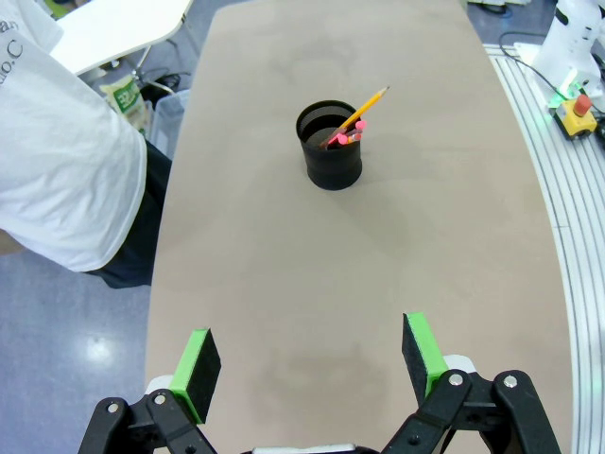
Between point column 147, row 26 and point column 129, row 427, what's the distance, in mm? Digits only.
1038
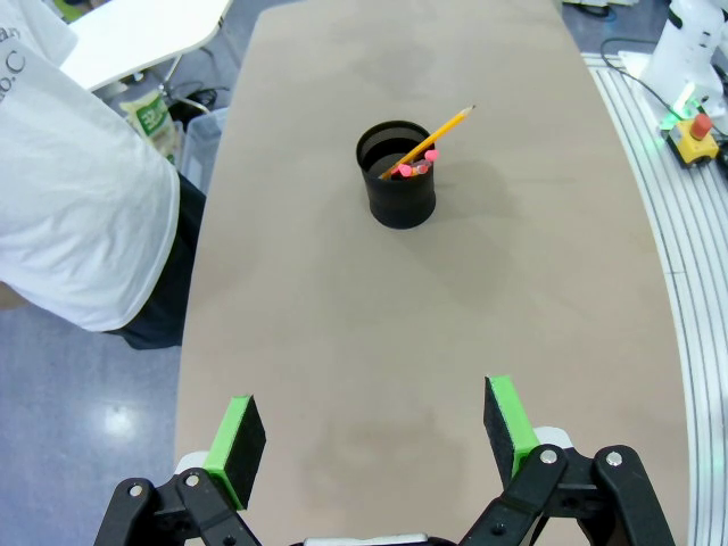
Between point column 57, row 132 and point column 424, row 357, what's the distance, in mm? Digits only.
576
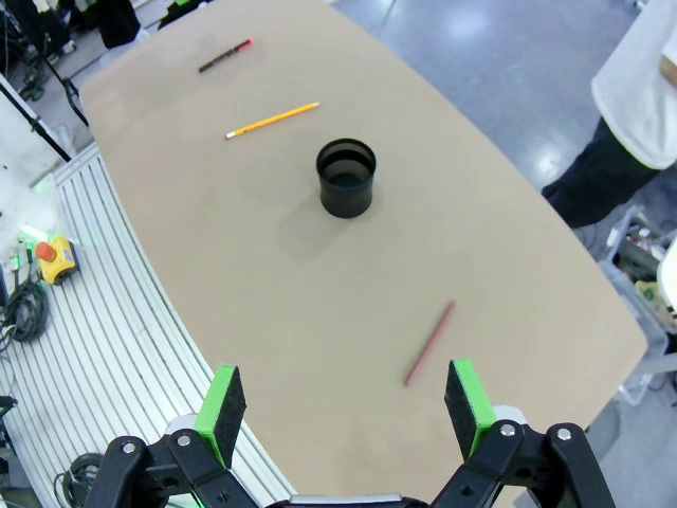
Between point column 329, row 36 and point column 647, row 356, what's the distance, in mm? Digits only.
1794
